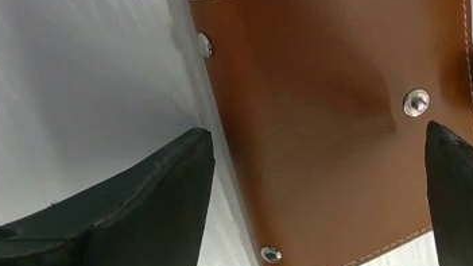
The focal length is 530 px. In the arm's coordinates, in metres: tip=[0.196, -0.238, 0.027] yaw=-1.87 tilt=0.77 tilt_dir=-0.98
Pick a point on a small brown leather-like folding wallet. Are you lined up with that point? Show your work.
Small brown leather-like folding wallet: at (338, 49)
Going straight down, the gripper lands at: (311, 136)
Gap right in the picture: about 0.008 m
Gap up in the picture: about 0.025 m
Picture right, in the arm's axes = (cos(yaw), sin(yaw)) = (cos(-1.87), sin(-1.87)) = (-0.295, -0.956)
Picture up, in the arm's axes = (-sin(yaw), cos(yaw)) = (0.956, -0.295)
Move = gap right * picture right + gap up * picture up = 0.008 * (-0.295, -0.956) + 0.025 * (0.956, -0.295) = (0.022, -0.015) m
Goal = tip + move = (0.196, -0.238) + (0.022, -0.015) = (0.218, -0.253) m
Distance to move = sqrt(0.022^2 + (-0.015)^2) = 0.027 m
Lined up (within 0.02 m)? 0.027 >= 0.02, so no
